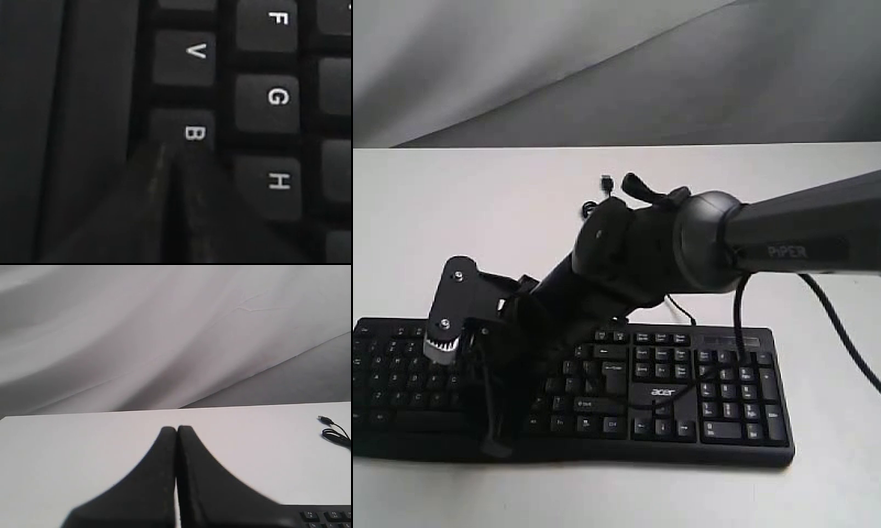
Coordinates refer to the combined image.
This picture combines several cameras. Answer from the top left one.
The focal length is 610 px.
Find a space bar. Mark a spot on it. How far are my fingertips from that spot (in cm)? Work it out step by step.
Where the fingertips would meet: pixel (172, 219), depth ≈ 12.0 cm
Space bar: pixel (96, 72), depth ≈ 14.2 cm
Forward = object depth − fingertip depth = 14.2 − 12.0 = 2.2 cm
Right of the fingertips ≈ -1.8 cm
Down from the fingertips ≈ -2.8 cm
Distance = √(forward² + right² + down²) = √(2.2² + (-1.8)² + (-2.8)²) = 4.0 cm
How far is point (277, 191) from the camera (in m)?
0.13
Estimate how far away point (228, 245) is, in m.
0.08
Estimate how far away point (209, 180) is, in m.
0.10
